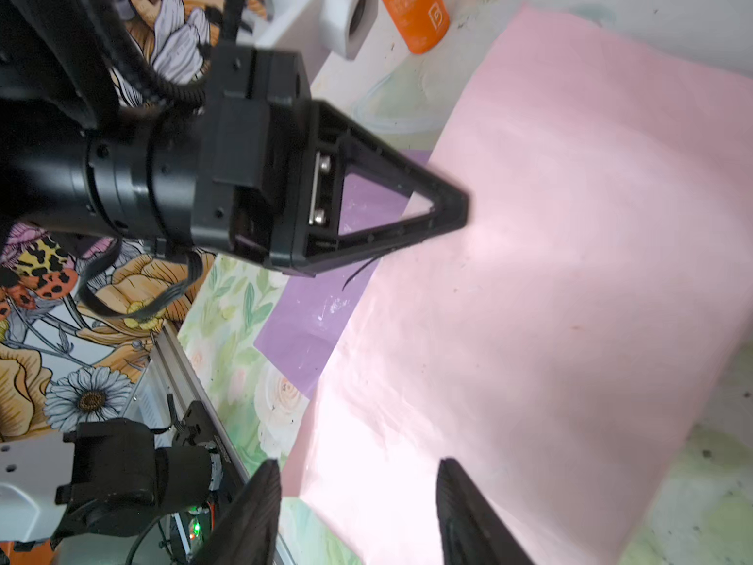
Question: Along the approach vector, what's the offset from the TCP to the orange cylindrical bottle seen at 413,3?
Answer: 36.5 centimeters more.

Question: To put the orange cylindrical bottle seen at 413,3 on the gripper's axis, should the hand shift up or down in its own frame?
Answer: For pointing at the orange cylindrical bottle seen at 413,3, the required vertical shift in gripper coordinates is up.

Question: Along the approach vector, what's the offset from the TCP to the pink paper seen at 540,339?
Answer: 4.9 centimeters more.

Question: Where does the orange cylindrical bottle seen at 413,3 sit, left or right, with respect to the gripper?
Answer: It's right for the orange cylindrical bottle seen at 413,3.

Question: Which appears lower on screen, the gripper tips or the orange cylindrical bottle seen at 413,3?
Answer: The gripper tips are lower in the picture.

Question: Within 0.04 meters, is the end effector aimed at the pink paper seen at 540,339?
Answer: no

